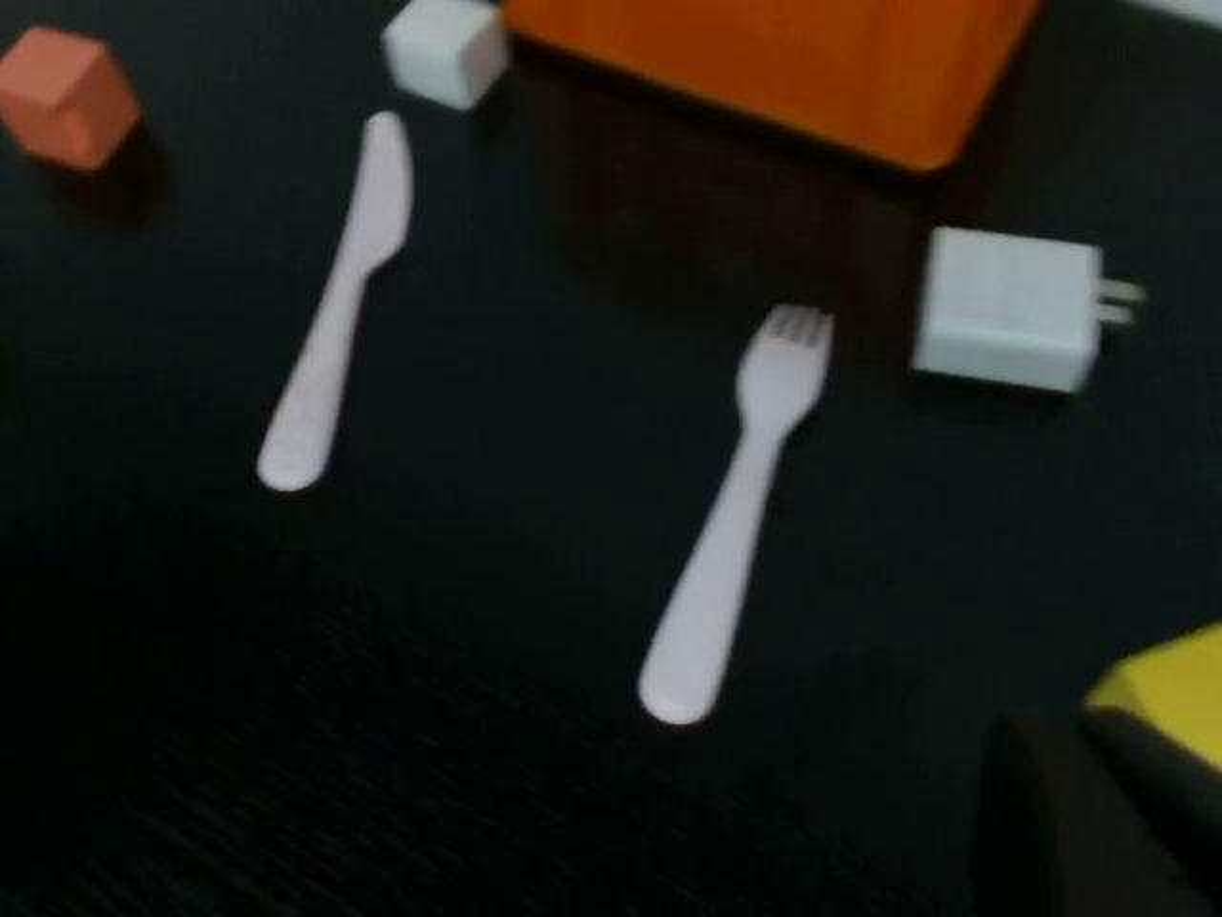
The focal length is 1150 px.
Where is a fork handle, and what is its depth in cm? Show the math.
Location: (690, 654)
Endpoints: (686, 569), (746, 589)
Span in the image = sqrt((746 - 686)**2 + (589 - 569)**2) = 63 px
Actual span ~ 1.9 cm
Depth = focal length * actual span / span in the image = 1150 * 1.9 / 63 = 34.7 cm
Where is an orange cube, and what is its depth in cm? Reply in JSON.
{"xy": [69, 109], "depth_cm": 44.6}
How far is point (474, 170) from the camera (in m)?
0.45
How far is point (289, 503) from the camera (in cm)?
38.2
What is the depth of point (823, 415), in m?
0.39
